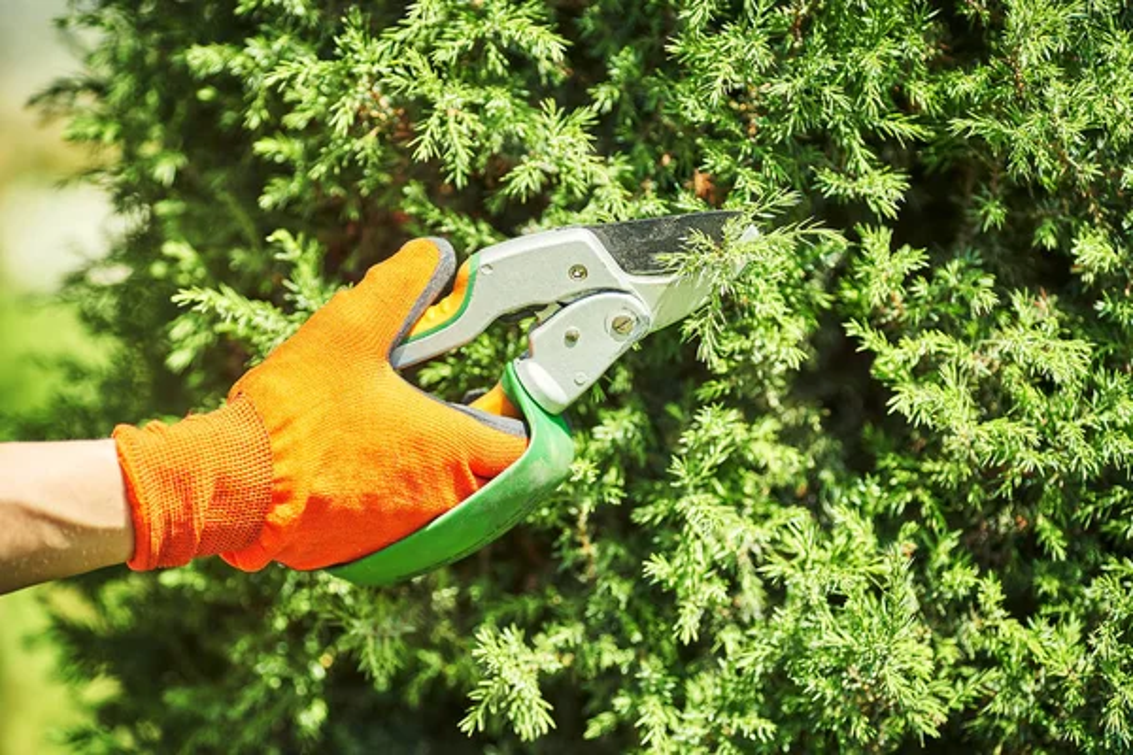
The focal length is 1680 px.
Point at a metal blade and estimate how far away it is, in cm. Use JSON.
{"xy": [656, 238], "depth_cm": 67.8}
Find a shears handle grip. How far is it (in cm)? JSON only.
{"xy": [480, 504], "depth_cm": 66.2}
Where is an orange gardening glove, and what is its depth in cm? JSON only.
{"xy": [318, 440], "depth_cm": 65.1}
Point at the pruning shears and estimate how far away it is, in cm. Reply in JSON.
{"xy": [558, 355], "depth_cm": 67.7}
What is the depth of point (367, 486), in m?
0.65
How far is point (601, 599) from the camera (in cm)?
75.2
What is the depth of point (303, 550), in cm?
66.6
